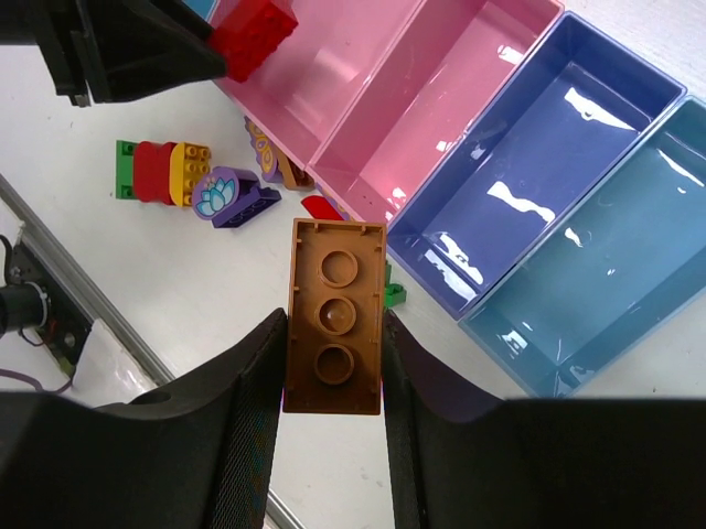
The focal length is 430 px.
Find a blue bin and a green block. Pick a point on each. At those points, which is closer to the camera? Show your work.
Blue bin: pixel (581, 99), depth ≈ 28.6 cm
Green block: pixel (124, 148), depth ≈ 46.5 cm
Depths: 28.6 < 46.5
Closer to the camera: blue bin
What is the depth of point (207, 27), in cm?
30.0
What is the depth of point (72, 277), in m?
0.585
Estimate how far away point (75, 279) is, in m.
0.581
